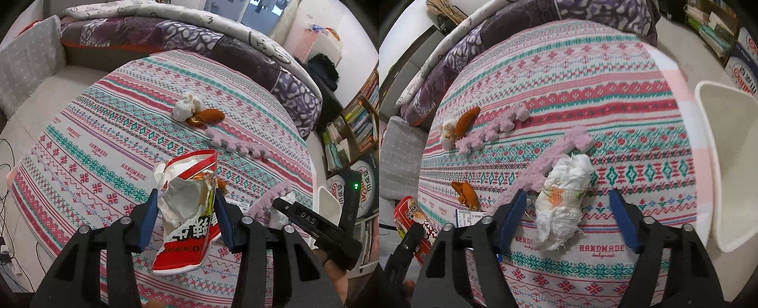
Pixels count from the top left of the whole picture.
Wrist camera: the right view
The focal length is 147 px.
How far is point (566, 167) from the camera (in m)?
0.111
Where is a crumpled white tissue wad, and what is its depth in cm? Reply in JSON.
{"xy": [563, 201], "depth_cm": 10.6}
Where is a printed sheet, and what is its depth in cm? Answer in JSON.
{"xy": [470, 216], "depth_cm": 14.0}
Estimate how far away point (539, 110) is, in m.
0.171
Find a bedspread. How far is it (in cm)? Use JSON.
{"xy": [592, 71], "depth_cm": 16.7}
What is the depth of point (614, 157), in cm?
12.9
